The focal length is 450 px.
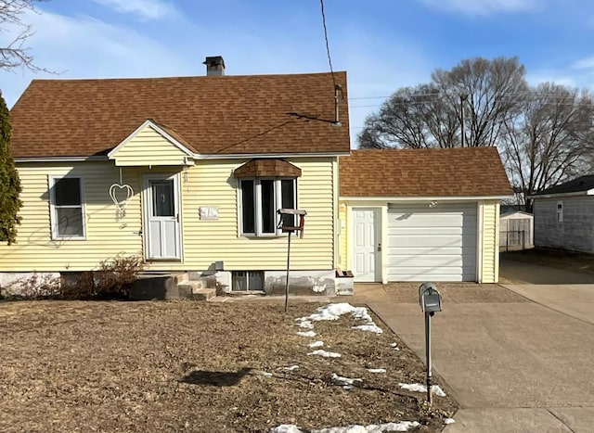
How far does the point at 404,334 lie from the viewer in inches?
278

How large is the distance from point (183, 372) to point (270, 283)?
17.9ft

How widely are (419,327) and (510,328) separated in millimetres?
1479

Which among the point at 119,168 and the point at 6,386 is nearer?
the point at 6,386

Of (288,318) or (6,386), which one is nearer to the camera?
(6,386)

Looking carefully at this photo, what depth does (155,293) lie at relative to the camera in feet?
32.4

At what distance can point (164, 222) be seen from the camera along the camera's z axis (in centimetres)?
1068

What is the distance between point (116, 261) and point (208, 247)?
217 centimetres

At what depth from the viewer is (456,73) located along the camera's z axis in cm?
4044

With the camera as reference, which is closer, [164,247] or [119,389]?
[119,389]

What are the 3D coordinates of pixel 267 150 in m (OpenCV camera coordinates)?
(-0.68, -1.54, 10.52)

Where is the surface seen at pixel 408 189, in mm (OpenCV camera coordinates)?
(3000, -722, 12070)

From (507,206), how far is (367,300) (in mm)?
31463

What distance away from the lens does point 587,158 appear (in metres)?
36.4

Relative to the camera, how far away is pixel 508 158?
131 feet

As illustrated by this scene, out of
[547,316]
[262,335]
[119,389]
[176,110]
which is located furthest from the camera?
[176,110]

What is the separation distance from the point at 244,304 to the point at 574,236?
51.4ft

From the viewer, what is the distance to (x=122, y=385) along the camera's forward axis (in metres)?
4.79

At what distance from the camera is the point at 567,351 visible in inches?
240

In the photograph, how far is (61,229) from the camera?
10805 millimetres

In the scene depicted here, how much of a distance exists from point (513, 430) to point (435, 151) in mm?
10428

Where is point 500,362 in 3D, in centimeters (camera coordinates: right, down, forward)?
(256, 183, 566)

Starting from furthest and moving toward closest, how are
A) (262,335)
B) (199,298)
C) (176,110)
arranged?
(176,110) > (199,298) > (262,335)
